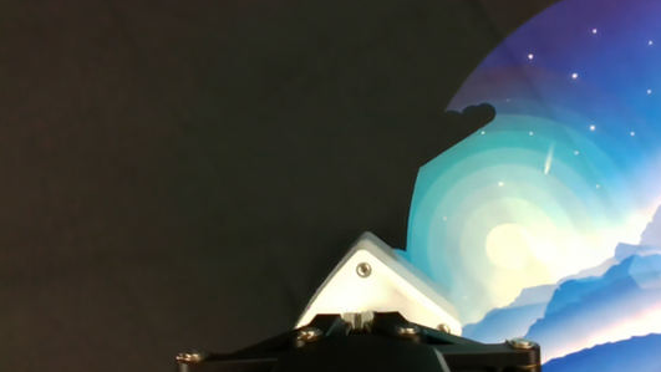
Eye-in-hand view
Could you estimate how far pixel x=544, y=225 is from the camera?
a) 1265 millimetres
b) 357 millimetres
c) 672 millimetres
d) 2381 millimetres
b)
What's the distance to pixel x=113, y=334 from the camera position?
a) 779 millimetres
b) 391 millimetres
b)
Say how far pixel x=245, y=301 is from pixel x=554, y=187.
a) 216 millimetres
b) 739 millimetres
c) 400 millimetres
a)
Quick one: depth of pixel x=202, y=158?
a) 378 millimetres
b) 175 millimetres
a)
Give me the depth of pixel x=432, y=297.
a) 180 millimetres
b) 303 millimetres
b)
Estimate the distance between the camera and pixel x=245, y=301.
a) 380 millimetres
b) 184 millimetres
a)
Pixel x=609, y=200 is how far from the camera?
a) 201 millimetres
b) 352 millimetres
c) 614 millimetres
b)
